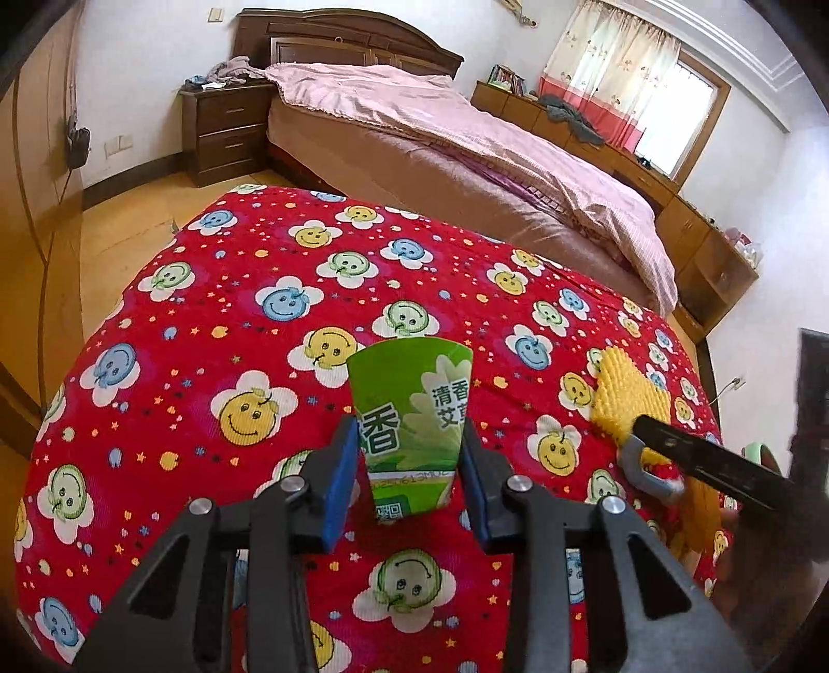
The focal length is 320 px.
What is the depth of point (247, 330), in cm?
15.6
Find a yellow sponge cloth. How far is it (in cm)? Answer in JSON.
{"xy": [626, 396], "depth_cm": 18.3}
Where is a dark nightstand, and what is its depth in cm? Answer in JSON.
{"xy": [223, 122], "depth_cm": 103.7}
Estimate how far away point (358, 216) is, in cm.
26.0
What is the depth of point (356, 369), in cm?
11.3
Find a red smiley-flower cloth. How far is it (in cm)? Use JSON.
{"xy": [214, 375], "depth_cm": 13.3}
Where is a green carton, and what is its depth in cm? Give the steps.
Location: (410, 386)
Opposite edges: (360, 435), (465, 416)
Span in the image = √((465 − 360)² + (435 − 416)²) = 107 px
Physical span ≈ 3.7 cm
Distance = focal length × physical span / span in the image = 320 × 3.7 / 107 = 11.1 cm
